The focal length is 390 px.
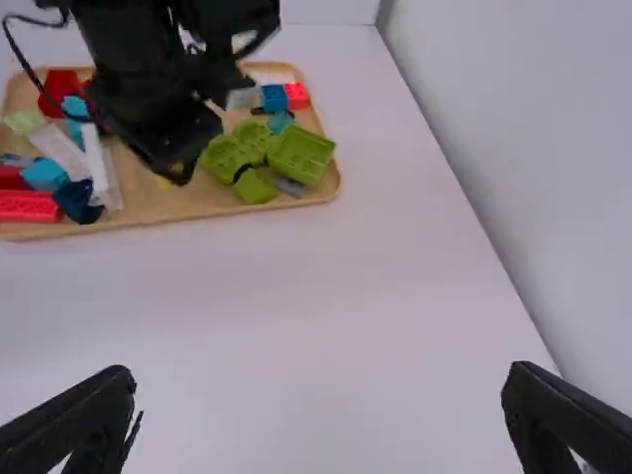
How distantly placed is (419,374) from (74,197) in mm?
380

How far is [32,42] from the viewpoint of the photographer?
1.818 ft

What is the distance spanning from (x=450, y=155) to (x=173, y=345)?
0.458m

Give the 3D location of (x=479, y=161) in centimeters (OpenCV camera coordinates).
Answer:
(22.0, -10.2, 52.4)

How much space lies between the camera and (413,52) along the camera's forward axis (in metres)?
0.654

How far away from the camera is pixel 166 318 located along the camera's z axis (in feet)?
1.206

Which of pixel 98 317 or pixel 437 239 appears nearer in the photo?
pixel 98 317

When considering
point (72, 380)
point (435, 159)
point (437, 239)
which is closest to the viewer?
point (72, 380)

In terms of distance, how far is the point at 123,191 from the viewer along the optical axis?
43.5 cm

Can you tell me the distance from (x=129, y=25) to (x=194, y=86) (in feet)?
0.318

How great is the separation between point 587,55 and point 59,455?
0.473m

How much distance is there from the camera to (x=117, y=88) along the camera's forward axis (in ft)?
0.893

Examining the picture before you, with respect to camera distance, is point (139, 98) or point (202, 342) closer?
point (139, 98)

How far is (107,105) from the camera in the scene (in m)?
0.297

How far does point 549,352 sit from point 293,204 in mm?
337

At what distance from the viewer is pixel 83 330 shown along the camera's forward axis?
13.79 inches

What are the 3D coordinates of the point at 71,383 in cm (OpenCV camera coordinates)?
(-20.6, 12.3, 32.6)

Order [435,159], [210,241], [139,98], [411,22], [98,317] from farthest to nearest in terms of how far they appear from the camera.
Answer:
[411,22] > [435,159] > [210,241] > [98,317] > [139,98]

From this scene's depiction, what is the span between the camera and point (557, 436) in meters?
0.074

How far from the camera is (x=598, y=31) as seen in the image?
1.161ft

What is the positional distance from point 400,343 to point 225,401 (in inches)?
6.92

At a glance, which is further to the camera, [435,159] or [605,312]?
[435,159]

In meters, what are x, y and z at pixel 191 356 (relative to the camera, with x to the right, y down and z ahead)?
(-0.113, 0.108, 0.352)
